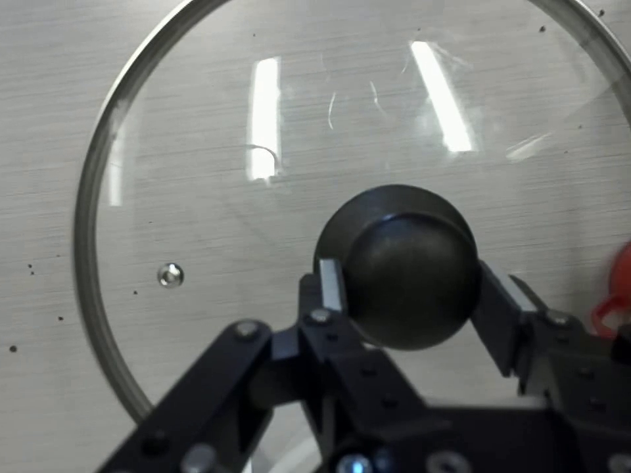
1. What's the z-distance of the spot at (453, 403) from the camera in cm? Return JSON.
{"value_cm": 40.2}
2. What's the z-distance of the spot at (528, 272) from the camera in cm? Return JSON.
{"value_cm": 37.3}
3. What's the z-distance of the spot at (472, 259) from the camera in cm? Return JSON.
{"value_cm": 15.6}
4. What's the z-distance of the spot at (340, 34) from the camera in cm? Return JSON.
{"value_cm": 32.8}
